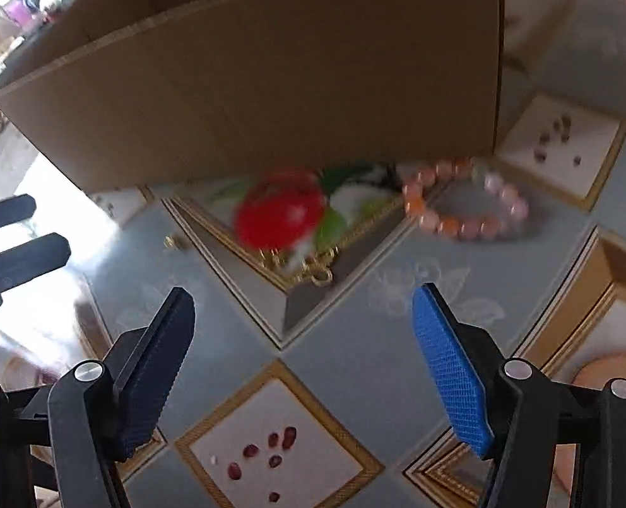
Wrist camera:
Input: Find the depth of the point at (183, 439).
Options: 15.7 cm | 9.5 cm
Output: 15.7 cm
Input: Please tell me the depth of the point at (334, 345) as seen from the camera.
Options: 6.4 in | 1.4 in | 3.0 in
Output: 6.4 in
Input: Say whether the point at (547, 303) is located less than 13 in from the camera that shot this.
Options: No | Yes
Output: Yes
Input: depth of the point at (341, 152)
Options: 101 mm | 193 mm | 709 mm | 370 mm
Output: 193 mm
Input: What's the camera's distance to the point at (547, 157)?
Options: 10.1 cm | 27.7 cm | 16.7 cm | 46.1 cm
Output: 16.7 cm
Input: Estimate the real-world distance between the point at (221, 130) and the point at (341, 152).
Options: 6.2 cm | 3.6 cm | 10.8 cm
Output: 6.2 cm
